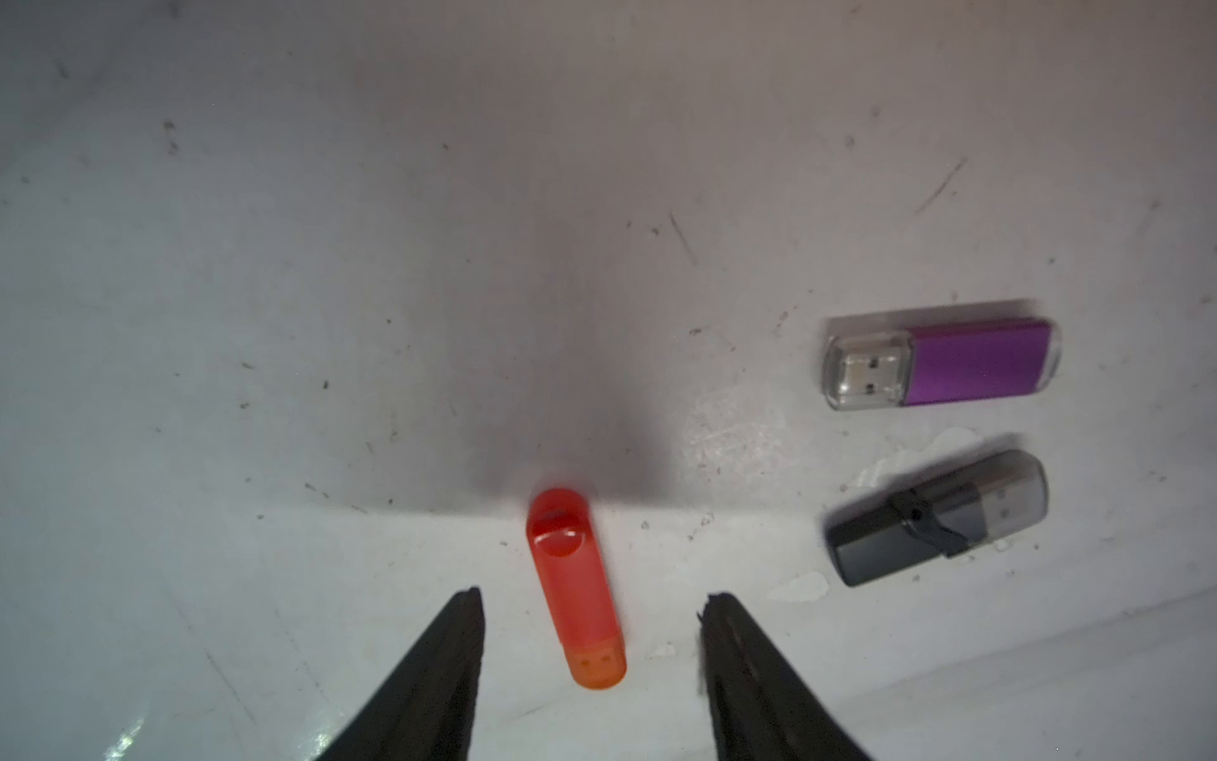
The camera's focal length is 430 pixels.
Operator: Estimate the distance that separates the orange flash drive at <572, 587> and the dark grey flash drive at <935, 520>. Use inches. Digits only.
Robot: 3.7
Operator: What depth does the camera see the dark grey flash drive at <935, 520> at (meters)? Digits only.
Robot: 0.108
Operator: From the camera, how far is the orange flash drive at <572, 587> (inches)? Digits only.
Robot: 4.5
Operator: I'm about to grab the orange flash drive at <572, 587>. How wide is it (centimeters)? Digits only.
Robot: 1.8
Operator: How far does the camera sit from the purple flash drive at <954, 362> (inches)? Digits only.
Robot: 3.8
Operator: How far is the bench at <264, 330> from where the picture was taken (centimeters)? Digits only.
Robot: 9.7
